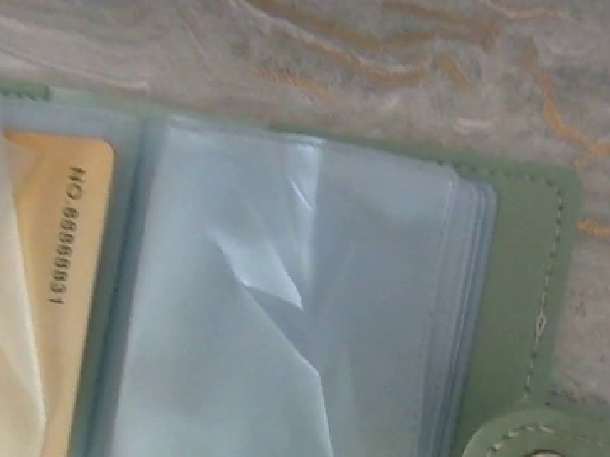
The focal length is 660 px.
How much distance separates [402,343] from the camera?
0.395 ft

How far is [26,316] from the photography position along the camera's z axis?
0.125 meters

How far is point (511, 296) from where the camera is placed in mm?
118

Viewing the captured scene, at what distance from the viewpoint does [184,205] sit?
0.126 m

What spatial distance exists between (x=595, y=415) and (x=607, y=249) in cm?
3.0

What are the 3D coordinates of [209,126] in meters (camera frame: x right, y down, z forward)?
(-0.018, -0.019, 0.130)

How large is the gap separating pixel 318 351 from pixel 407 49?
59 millimetres

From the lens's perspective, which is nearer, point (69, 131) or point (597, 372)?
point (597, 372)

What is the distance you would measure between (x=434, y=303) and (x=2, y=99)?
96 millimetres

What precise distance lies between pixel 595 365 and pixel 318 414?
0.051 metres

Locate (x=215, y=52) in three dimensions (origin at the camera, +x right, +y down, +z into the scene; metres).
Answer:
(-0.017, -0.034, 0.132)

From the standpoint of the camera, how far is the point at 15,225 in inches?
5.04

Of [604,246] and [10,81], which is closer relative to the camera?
[604,246]

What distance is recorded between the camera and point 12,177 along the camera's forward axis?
0.131 metres

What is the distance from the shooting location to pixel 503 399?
0.117 m

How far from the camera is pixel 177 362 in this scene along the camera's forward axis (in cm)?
12.1
